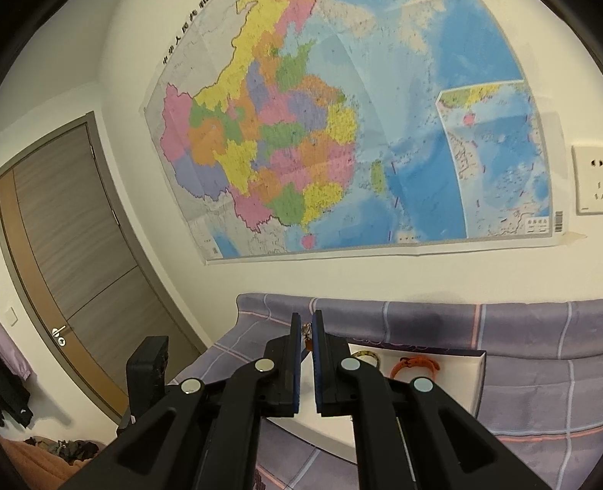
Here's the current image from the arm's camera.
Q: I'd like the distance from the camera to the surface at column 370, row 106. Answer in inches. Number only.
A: 10.1
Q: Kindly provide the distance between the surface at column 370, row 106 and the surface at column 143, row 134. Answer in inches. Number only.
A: 33.1
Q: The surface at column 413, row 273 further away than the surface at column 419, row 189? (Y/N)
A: Y.
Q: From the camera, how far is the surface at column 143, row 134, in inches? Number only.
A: 26.5
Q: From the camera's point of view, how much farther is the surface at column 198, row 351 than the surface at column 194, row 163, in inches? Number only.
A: 34.8
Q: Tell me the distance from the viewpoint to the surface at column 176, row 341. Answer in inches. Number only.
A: 52.2
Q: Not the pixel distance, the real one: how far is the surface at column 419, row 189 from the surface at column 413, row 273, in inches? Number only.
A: 5.5
